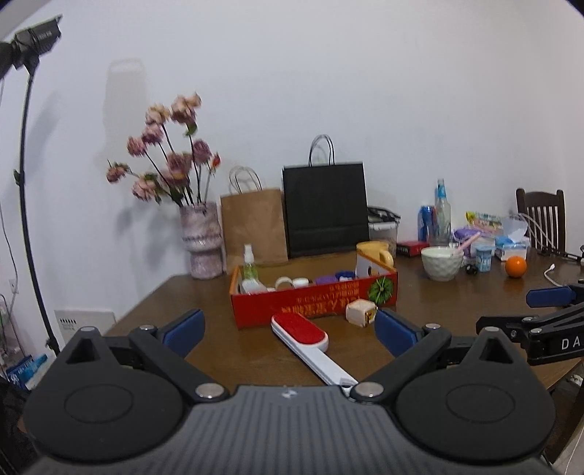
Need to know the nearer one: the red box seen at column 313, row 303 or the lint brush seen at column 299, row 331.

It's the lint brush.

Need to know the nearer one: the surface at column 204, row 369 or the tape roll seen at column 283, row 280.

It's the surface at column 204, row 369.

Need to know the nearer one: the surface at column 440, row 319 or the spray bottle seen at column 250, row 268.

It's the surface at column 440, row 319.

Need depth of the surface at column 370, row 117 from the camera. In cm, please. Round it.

It's about 90 centimetres away.

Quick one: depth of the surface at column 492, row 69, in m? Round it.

Its depth is about 0.85 metres.

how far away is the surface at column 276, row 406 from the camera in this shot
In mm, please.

It's 54 millimetres away.

